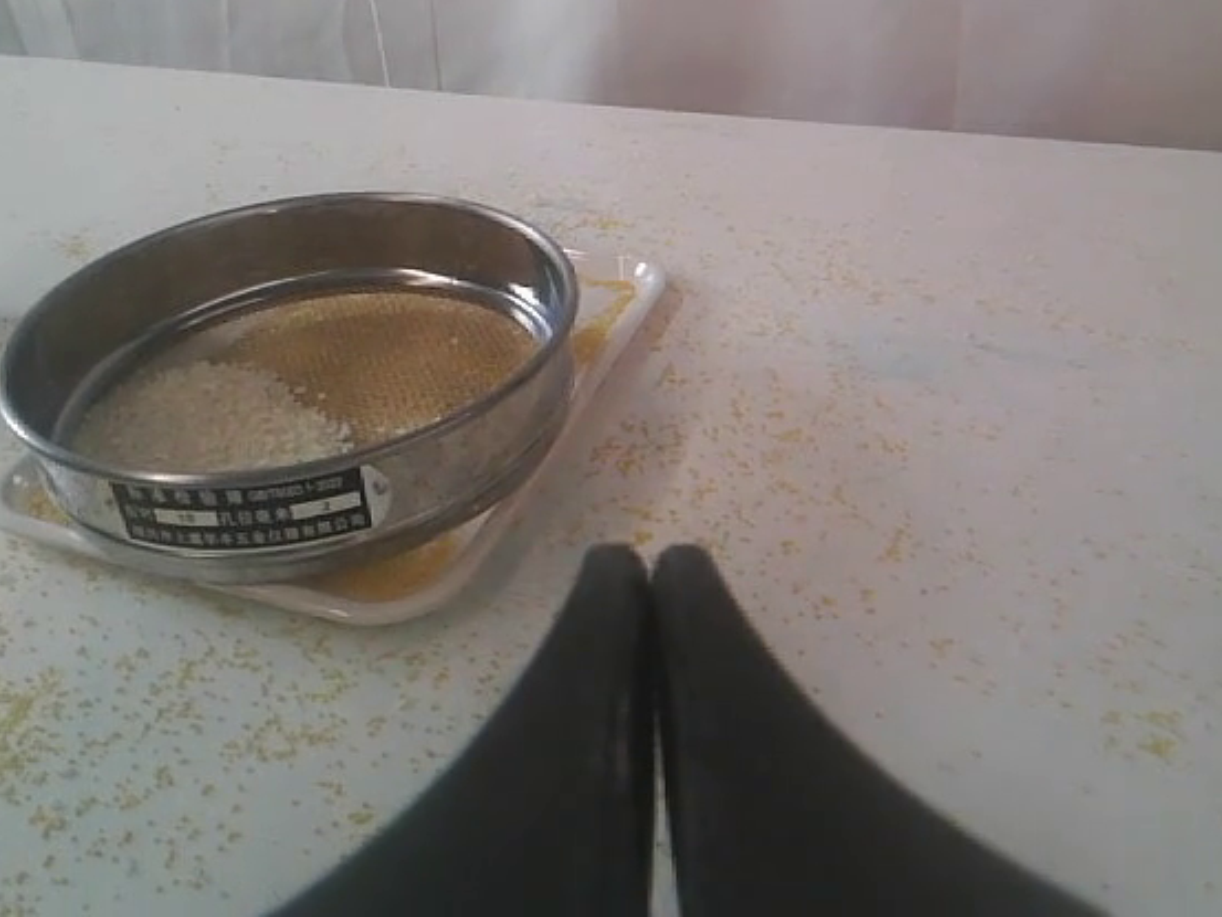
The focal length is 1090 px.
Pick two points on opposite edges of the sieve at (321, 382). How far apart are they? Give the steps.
Real size ~ 17.9 cm
Endpoints: (26, 441), (568, 333)
Size in pixels = sqrt((568 - 26)**2 + (441 - 333)**2) = 553 px
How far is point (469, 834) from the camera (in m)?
0.068
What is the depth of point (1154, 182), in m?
0.613
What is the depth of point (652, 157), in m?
0.664
